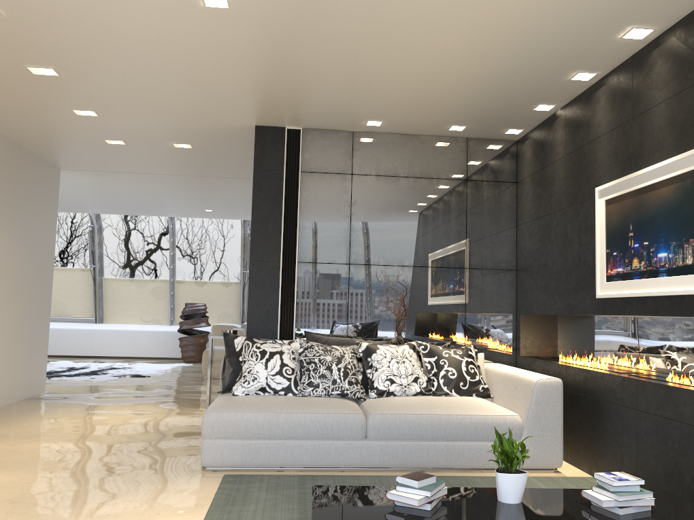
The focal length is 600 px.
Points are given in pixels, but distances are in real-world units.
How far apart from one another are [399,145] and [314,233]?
1221 mm

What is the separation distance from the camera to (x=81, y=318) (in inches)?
518

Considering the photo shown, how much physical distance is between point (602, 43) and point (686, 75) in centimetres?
61

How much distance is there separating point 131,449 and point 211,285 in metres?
8.73

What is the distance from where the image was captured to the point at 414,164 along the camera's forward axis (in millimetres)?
5936

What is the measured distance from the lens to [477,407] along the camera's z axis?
4531 millimetres

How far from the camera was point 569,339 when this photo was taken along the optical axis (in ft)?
18.3

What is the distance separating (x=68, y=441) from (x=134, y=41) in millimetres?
3235

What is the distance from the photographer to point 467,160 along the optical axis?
5.99m

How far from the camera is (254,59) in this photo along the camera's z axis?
4283 mm

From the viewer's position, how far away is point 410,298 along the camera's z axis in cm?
582

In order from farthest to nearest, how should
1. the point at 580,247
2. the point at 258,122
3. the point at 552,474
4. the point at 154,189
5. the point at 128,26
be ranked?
the point at 154,189, the point at 258,122, the point at 580,247, the point at 552,474, the point at 128,26

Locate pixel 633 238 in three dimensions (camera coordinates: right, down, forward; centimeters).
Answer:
(187, -14, 393)

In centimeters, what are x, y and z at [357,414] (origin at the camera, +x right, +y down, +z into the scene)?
(8, 111, 432)

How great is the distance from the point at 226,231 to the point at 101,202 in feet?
10.6

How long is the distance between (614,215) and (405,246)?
6.98 ft

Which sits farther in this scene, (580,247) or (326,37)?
(580,247)

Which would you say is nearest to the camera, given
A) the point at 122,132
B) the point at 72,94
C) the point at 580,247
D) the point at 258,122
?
the point at 580,247

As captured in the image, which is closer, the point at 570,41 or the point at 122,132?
the point at 570,41

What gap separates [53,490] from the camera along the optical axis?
367 centimetres

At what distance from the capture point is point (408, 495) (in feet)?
9.50

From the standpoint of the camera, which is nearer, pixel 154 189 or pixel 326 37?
pixel 326 37

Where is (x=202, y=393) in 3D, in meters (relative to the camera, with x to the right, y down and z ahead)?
(-1.91, 1.77, 7.97)
